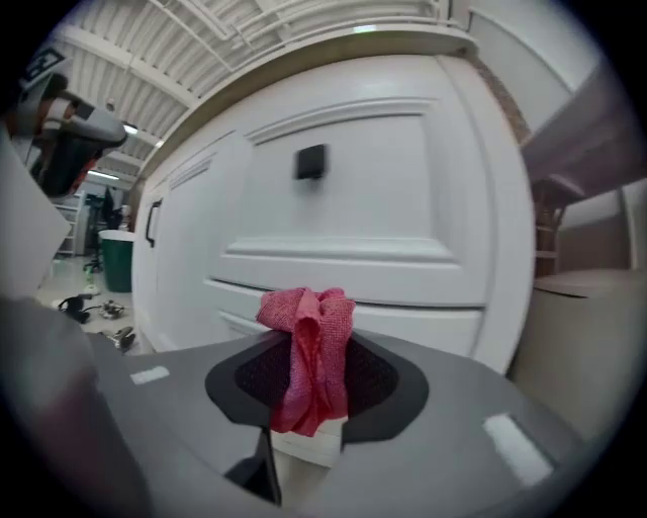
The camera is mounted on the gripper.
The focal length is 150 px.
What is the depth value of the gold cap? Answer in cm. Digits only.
no gold cap in this image

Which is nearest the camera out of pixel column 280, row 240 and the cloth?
cloth

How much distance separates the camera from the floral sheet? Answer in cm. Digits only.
not found

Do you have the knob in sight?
yes

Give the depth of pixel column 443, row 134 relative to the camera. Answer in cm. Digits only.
9.3

